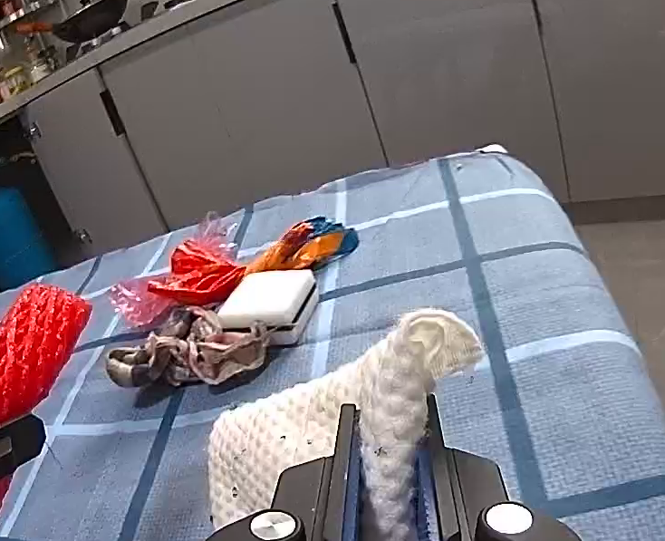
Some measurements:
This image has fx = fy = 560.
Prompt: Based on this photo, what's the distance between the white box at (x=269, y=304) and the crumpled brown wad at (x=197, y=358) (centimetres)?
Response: Approx. 6.0 cm

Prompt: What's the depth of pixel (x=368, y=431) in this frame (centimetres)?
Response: Approx. 11.5 cm

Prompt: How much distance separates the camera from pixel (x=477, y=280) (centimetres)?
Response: Approx. 36.2 cm

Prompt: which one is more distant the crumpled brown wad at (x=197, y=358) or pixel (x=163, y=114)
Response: Pixel (x=163, y=114)

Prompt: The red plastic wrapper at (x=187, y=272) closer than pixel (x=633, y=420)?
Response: Nope

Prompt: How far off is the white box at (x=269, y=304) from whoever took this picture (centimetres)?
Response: Approx. 37.1 cm

